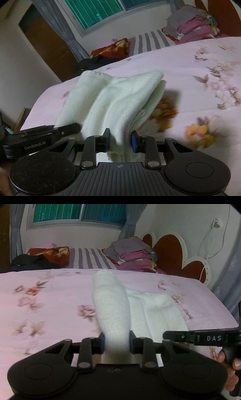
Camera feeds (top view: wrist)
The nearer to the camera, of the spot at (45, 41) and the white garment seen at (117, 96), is the white garment seen at (117, 96).
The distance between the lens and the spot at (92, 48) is 170 centimetres.
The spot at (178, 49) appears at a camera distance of 34 centimetres.
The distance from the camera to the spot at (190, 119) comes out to 19 centimetres.
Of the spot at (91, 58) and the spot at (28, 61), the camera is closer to the spot at (91, 58).
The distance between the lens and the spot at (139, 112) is 14 centimetres.
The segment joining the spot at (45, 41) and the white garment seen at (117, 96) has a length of 232 centimetres.
